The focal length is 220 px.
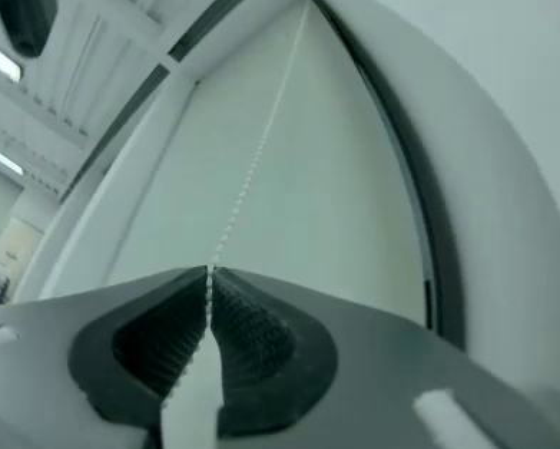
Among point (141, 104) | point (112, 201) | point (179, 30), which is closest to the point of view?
point (112, 201)

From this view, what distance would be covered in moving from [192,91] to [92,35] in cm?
100.1

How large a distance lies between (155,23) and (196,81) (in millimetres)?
493

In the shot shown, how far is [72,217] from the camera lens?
148.1 centimetres

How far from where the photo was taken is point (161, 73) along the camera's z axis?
979 millimetres

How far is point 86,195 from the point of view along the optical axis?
1612 millimetres

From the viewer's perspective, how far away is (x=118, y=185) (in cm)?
56.6

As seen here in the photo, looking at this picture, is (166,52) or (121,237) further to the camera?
(166,52)

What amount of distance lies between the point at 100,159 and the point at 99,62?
1080 millimetres

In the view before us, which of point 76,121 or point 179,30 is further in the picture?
point 76,121

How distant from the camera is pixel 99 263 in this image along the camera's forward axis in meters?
0.51

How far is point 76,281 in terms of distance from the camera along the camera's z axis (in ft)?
1.46

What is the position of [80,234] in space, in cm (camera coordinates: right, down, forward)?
(-54.8, 6.5, 46.2)

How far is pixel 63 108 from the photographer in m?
1.27

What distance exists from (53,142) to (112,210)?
289.8cm

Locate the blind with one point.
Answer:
(331, 190)

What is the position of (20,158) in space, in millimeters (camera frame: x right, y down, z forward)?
(-4247, -798, 1871)

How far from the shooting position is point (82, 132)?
1.61 metres
